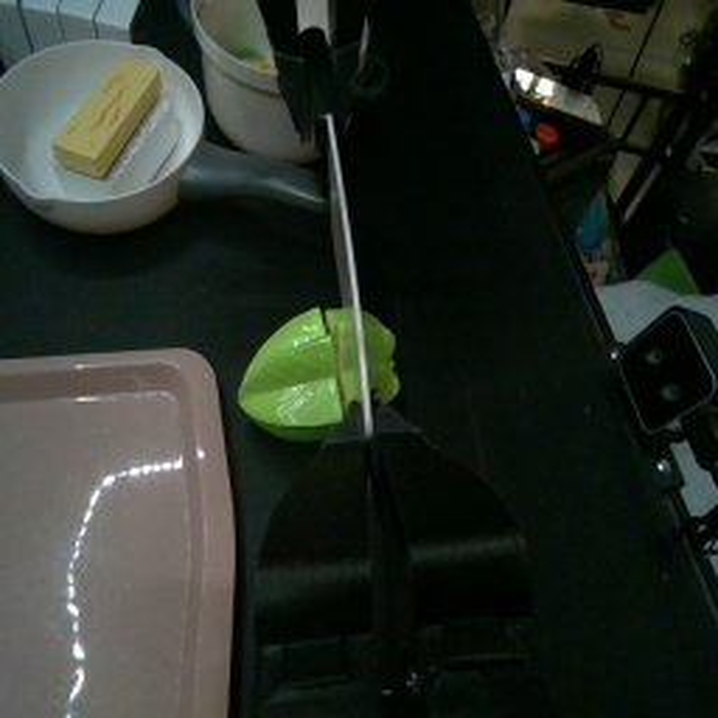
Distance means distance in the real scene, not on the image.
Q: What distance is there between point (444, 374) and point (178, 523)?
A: 15.1 cm
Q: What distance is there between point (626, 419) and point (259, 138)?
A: 26.4 cm
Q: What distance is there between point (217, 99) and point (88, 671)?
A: 24.6 cm
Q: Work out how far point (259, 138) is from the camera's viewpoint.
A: 28.1 cm from the camera.
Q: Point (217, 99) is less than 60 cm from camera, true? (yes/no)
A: yes
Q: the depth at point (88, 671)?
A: It's roughly 16.7 cm from the lens.
